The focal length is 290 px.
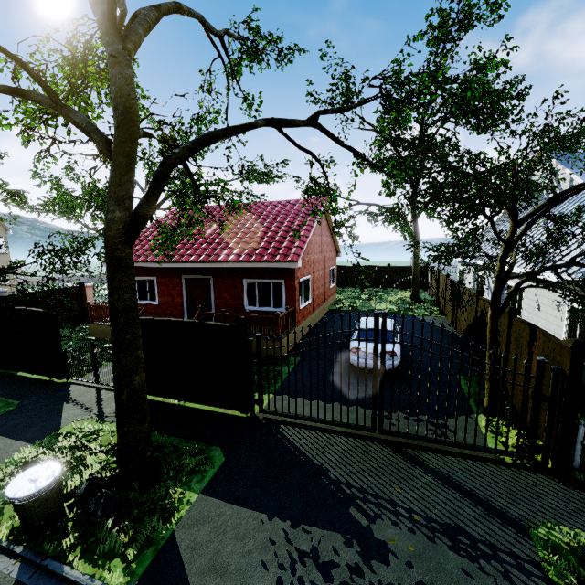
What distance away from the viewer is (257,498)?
525cm

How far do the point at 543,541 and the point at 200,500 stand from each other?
18.0 ft

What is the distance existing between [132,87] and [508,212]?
8843 millimetres

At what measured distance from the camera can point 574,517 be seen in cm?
475

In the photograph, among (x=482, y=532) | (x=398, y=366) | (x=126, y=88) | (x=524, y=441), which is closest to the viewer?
(x=482, y=532)

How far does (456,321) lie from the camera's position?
47.9ft

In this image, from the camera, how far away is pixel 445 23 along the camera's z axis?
432 inches

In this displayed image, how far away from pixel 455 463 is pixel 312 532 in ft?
10.8

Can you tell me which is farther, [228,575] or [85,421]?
[85,421]

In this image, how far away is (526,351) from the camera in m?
7.12

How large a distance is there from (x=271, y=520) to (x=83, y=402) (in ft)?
22.7

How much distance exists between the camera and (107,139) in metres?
5.37

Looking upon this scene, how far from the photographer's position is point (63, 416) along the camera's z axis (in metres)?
7.91

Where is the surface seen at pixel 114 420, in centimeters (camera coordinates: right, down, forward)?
(-467, 335, 769)

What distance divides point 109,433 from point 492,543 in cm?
794

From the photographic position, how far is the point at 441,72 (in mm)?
6688

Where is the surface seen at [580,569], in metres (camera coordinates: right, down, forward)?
(3.92, 3.77, 3.98)

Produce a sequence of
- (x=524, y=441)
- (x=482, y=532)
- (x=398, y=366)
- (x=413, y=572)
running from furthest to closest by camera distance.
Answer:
(x=398, y=366) → (x=524, y=441) → (x=482, y=532) → (x=413, y=572)

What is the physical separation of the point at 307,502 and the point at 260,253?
9.43 meters

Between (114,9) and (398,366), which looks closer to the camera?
(114,9)

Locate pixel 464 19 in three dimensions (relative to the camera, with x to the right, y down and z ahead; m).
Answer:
(6.45, -10.21, 10.95)

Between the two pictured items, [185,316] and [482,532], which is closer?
[482,532]

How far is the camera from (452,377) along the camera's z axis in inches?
376
